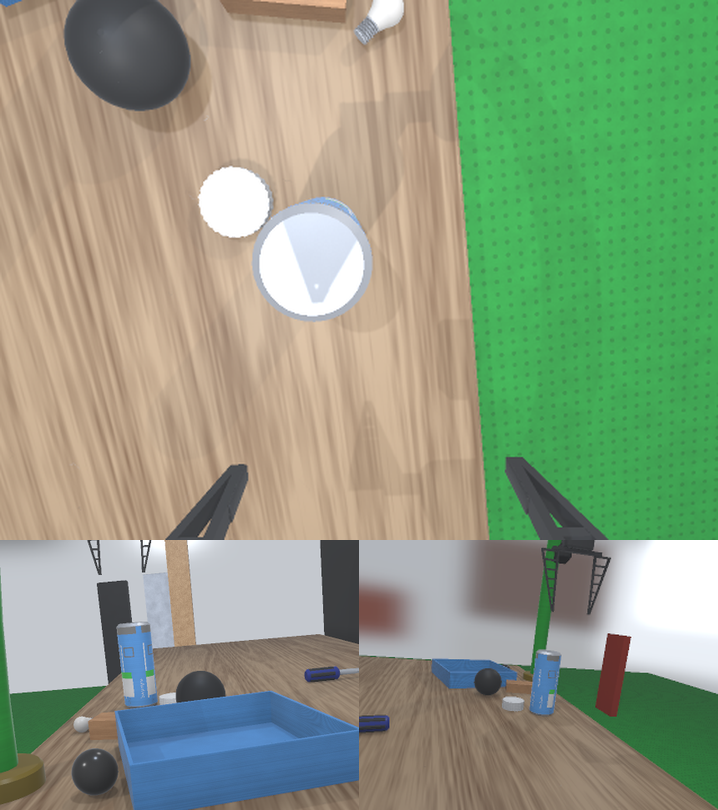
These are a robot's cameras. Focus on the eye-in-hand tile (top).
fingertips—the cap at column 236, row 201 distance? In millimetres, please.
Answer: About 222 mm
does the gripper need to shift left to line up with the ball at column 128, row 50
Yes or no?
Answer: Yes
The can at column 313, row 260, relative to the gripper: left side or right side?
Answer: Left
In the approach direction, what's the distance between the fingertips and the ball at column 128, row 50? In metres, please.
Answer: About 0.149 m
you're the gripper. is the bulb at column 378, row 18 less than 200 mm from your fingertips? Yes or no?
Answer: No
